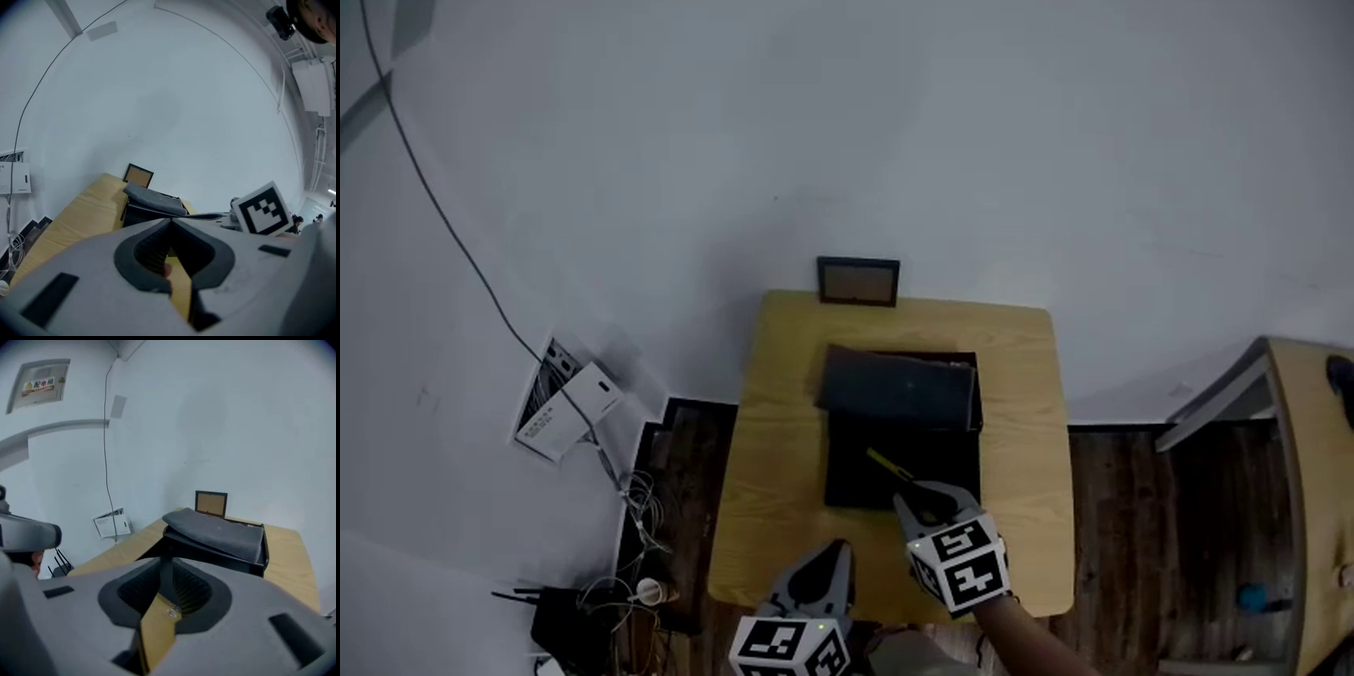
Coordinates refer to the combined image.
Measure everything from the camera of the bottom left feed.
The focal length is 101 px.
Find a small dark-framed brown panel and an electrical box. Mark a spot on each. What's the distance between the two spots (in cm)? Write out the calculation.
Small dark-framed brown panel: pixel (211, 503), depth ≈ 43.8 cm
Electrical box: pixel (112, 523), depth ≈ 81.0 cm
Difference in the image plane ≈ 68.0 cm
Depth difference = 81.0 - 43.8 = 37.2 cm
Straight-line distance = sqrt(difference in the image plane^2 + depth difference^2) = sqrt(68.0^2 + 37.2^2) = 77.5 cm
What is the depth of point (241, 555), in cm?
15.2
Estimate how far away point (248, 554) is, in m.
0.144
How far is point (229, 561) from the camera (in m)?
0.172
